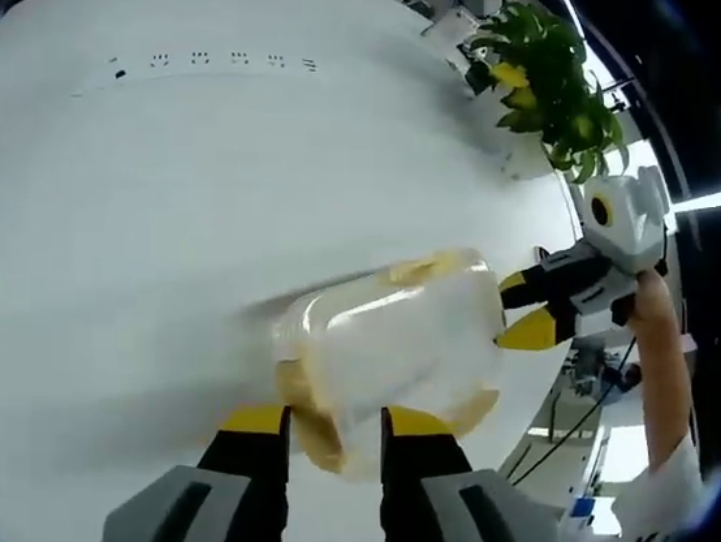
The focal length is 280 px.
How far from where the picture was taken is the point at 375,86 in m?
0.306

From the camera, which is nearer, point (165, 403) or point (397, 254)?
point (165, 403)

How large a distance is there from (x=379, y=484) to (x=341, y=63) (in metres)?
0.468

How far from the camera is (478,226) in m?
0.359

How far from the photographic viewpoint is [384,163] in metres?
0.272

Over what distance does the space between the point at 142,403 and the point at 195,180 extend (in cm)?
15.3

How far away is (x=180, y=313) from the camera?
0.461 feet

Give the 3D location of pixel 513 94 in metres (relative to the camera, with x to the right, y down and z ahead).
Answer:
(0.233, -0.261, 0.300)

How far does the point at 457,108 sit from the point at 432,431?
0.543 m

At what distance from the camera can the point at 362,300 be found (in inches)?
4.98

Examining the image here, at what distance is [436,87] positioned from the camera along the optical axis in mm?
420

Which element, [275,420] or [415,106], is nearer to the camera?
[275,420]

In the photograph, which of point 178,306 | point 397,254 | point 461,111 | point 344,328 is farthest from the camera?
point 461,111

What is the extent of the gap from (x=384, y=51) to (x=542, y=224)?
53.8 centimetres

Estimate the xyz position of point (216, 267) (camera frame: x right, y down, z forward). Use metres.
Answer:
(-0.092, -0.003, 0.160)

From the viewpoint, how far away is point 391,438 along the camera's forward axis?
8.2 centimetres

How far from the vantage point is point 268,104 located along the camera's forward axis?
20.8 centimetres

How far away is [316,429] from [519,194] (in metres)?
0.608

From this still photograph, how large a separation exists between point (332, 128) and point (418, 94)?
22.4 cm

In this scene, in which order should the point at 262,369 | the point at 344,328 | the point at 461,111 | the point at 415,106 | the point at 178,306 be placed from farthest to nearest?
the point at 461,111
the point at 415,106
the point at 262,369
the point at 178,306
the point at 344,328

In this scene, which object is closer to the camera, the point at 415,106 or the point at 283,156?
the point at 283,156

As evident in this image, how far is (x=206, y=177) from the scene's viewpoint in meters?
0.166

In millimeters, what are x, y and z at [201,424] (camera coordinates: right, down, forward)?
(-97, 95, 130)
